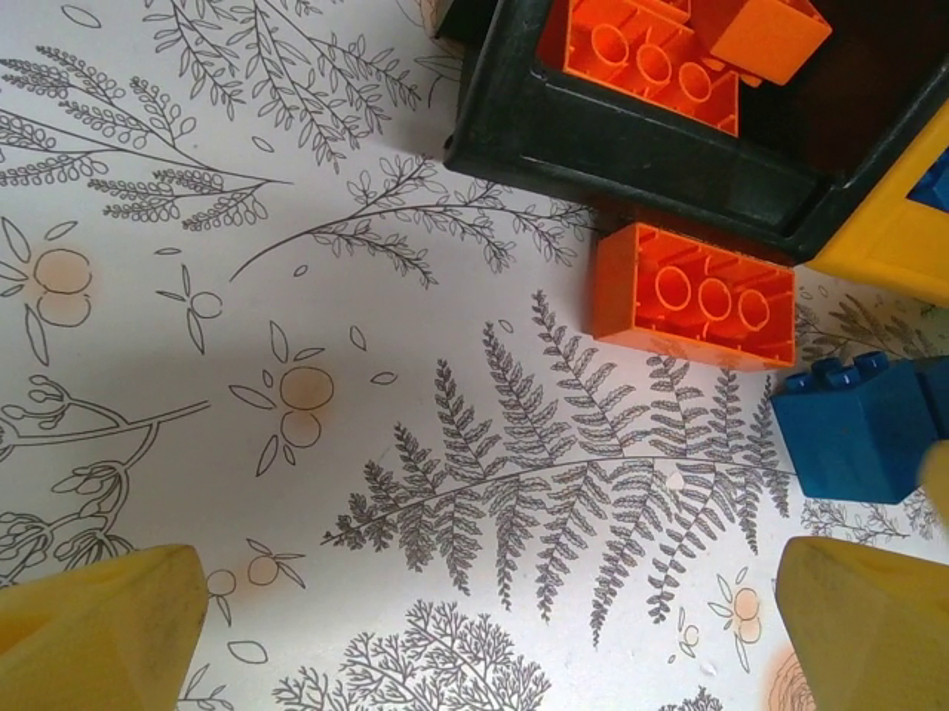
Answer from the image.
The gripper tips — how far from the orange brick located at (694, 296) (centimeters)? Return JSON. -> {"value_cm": 11.2}
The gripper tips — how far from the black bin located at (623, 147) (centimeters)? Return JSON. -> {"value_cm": 10.5}
